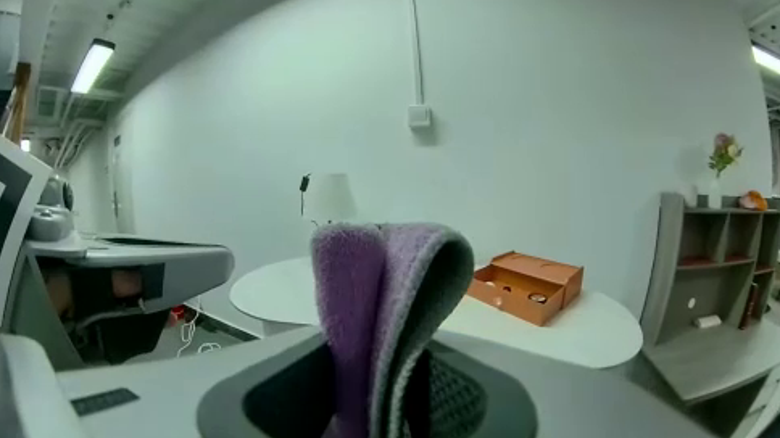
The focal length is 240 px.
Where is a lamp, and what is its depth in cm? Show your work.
Position in the image: (326, 190)
Endpoints: (303, 198), (352, 198)
Apparent size = 352 − 303 = 49 px
Real size ≈ 18.9 cm
Distance = focal length × real size / apparent size = 240 × 18.9 / 49 = 92.6 cm
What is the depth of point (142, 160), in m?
1.97
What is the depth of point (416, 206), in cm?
102.0
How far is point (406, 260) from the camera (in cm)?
7.9
